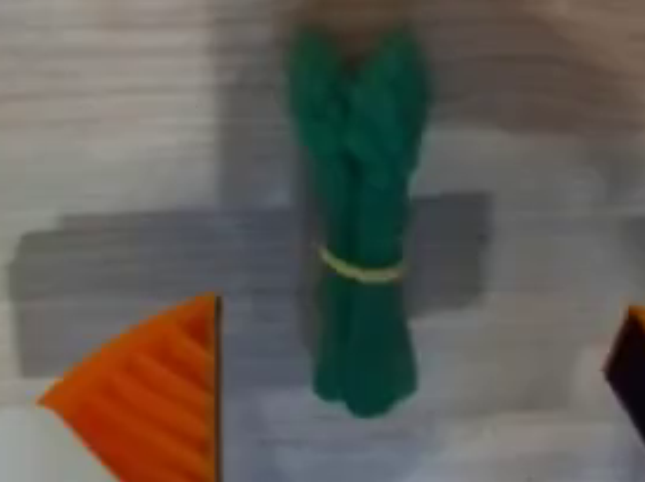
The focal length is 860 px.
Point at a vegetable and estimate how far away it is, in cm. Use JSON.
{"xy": [358, 238], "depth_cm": 21.4}
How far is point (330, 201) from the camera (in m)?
0.215
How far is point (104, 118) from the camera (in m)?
0.214
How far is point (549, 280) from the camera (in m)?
0.246
